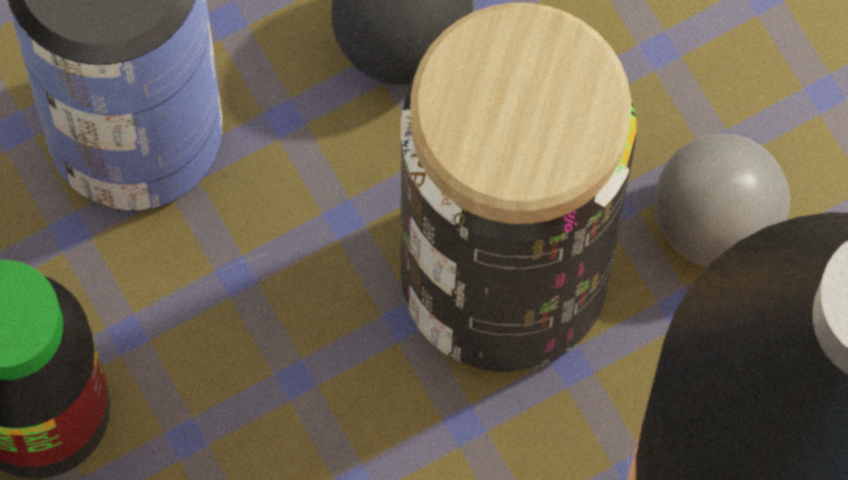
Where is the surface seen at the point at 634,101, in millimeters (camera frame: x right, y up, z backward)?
(64, 42, -1098)

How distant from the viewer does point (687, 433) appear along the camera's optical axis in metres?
0.819

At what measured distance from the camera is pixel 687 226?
3.456 ft

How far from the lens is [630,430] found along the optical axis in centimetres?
106.7

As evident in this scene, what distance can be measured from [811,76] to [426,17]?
0.408 feet

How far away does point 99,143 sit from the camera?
1025 mm

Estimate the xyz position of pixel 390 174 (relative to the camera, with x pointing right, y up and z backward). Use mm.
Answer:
(-10, 20, -1091)

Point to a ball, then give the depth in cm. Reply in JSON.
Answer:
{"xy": [718, 195], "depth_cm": 104.8}

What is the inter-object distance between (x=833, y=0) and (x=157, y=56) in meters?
0.242

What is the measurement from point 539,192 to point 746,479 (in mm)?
143

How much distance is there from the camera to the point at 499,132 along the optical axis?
0.932 meters

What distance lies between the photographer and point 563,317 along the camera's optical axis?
102.6 centimetres

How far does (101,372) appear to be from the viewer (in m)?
1.035

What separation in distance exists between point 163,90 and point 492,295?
10.7 cm

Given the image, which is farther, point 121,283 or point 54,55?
point 121,283

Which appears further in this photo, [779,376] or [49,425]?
[49,425]

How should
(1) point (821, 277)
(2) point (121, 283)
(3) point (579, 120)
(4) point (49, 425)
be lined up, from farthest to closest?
(2) point (121, 283) → (4) point (49, 425) → (3) point (579, 120) → (1) point (821, 277)

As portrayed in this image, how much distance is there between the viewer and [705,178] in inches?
41.34
